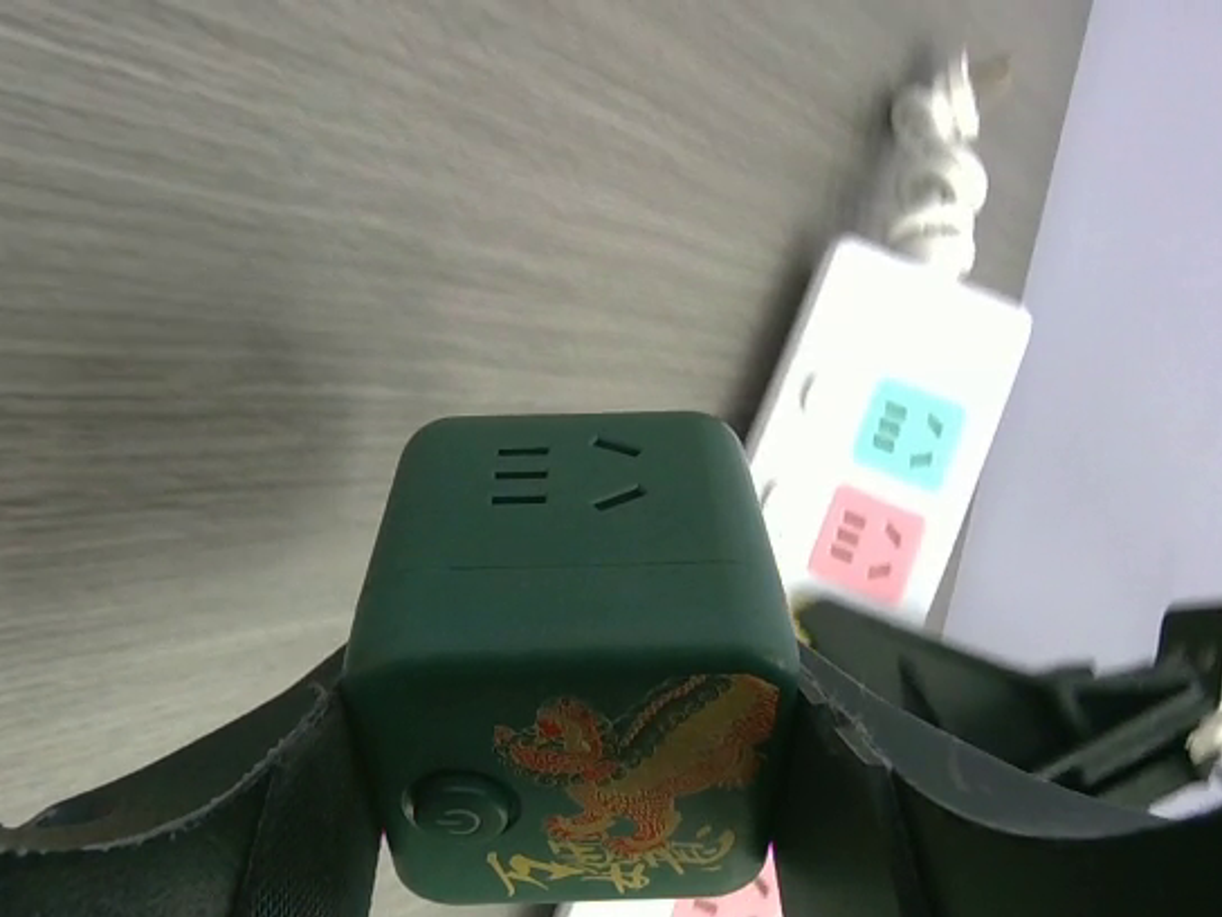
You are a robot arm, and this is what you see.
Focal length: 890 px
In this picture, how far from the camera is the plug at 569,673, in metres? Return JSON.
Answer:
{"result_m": 0.104}
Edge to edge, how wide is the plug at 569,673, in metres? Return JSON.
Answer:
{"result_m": 0.054}
